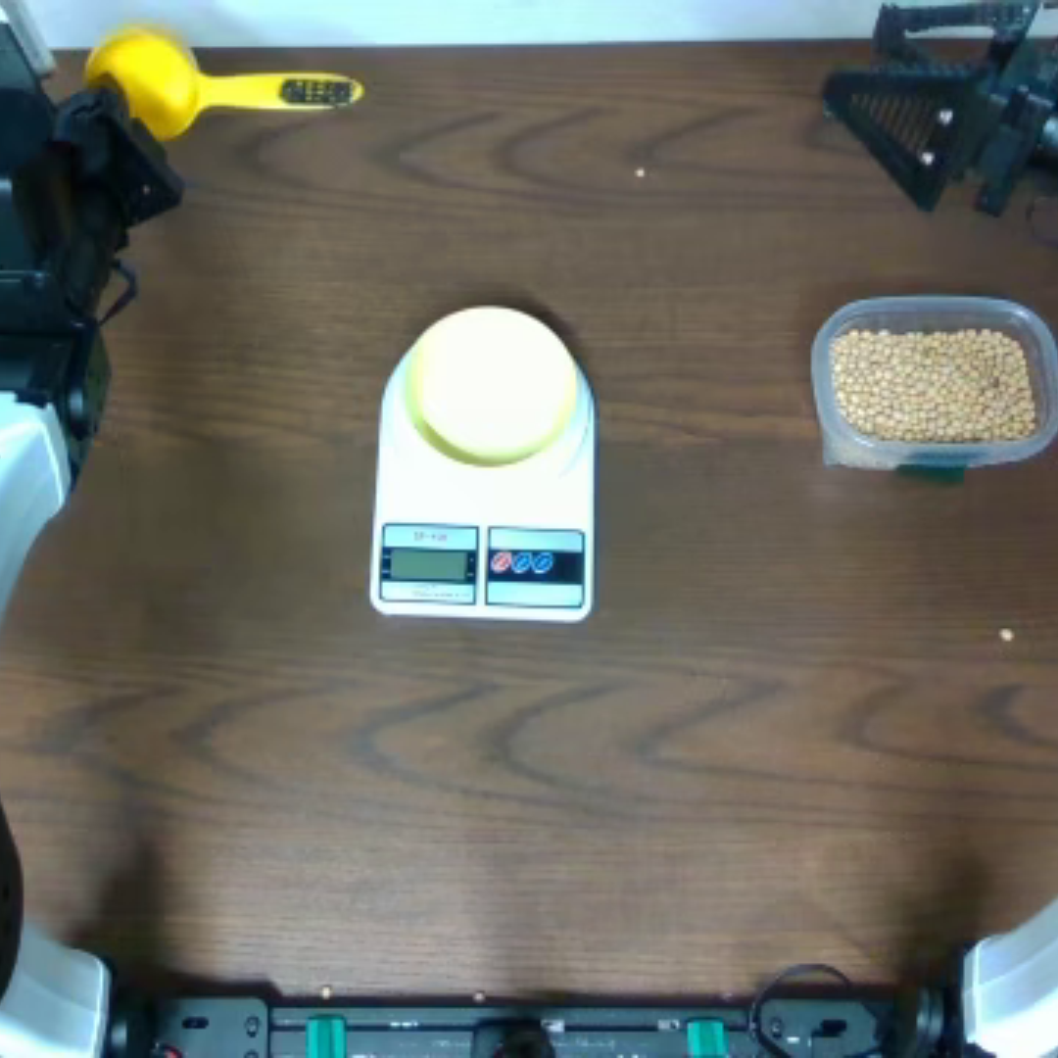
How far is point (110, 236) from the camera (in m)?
0.70
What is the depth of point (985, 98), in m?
0.60
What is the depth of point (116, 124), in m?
0.69
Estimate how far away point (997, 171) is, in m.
0.66
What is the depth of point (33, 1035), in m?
0.61
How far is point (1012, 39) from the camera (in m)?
0.70
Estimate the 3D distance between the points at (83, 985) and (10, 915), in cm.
19.0
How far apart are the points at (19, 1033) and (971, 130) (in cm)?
59.1
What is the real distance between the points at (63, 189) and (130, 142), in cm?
9.1
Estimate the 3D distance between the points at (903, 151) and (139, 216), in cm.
39.8
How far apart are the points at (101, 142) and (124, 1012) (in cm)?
45.7
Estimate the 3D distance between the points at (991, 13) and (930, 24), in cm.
3.0
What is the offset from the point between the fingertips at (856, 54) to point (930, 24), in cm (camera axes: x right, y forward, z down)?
4.6, 1.9, -2.2
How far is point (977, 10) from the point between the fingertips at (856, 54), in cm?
7.1
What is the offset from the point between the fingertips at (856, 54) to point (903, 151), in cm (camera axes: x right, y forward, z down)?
1.0, -3.9, 6.1
